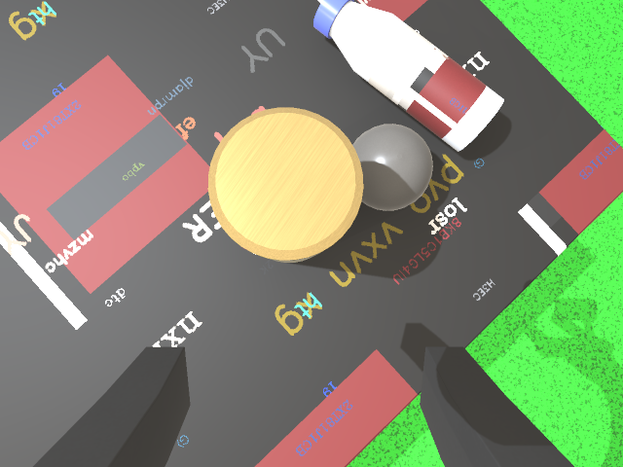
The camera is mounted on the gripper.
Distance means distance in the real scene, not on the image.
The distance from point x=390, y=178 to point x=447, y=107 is 6.7 cm.
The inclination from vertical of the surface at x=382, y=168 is 65 degrees.
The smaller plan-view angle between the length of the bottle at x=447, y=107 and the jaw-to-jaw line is 38 degrees.
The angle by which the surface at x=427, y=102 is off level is 53 degrees.
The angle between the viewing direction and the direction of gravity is 5 degrees.
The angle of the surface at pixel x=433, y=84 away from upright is 67 degrees.
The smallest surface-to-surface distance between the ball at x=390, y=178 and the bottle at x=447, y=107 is 1.6 cm.
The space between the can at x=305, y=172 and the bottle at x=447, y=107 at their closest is 7.5 cm.
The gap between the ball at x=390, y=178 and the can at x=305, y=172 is 1.1 cm.
